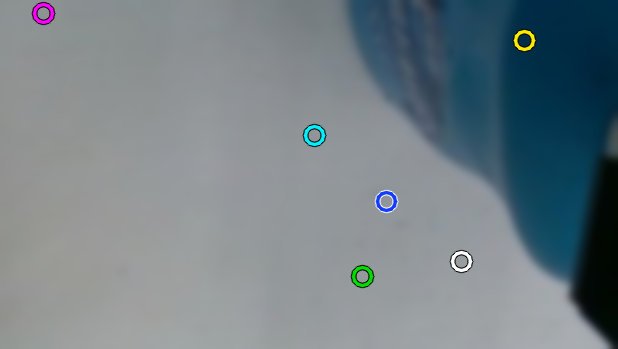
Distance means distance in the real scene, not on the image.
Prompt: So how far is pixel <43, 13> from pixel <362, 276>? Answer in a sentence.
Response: I get 20 centimeters.

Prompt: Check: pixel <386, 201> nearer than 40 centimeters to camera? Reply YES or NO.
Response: YES

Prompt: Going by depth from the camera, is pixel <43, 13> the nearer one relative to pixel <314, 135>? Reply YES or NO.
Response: YES

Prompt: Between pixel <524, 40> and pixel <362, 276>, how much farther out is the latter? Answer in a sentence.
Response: I'd say 19 centimeters.

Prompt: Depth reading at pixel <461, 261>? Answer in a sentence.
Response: It's roughly 34 centimeters from the lens.

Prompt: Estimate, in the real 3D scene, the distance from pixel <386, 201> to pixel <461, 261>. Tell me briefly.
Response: Roughly 5 centimeters in a straight line.

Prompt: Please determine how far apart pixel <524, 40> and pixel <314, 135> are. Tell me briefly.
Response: Estimated: 17 centimeters.

